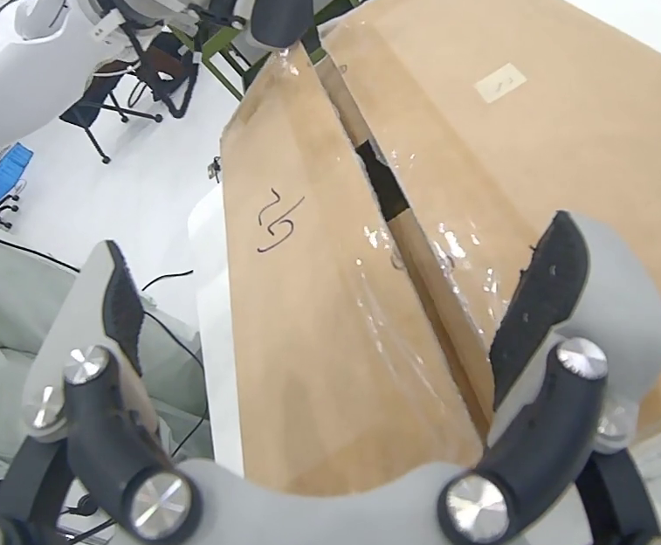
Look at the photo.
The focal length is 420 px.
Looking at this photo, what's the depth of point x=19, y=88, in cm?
Point x=19, y=88 sits about 34.8 centimeters away.
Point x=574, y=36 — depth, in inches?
I'd estimate 6.8 inches.
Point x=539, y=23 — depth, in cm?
The camera is 18.7 centimeters from point x=539, y=23.
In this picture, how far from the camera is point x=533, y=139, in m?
0.163 meters or so.
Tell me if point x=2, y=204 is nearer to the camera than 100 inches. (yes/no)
no
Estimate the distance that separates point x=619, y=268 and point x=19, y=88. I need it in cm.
Around 46.1 centimeters, point to point.
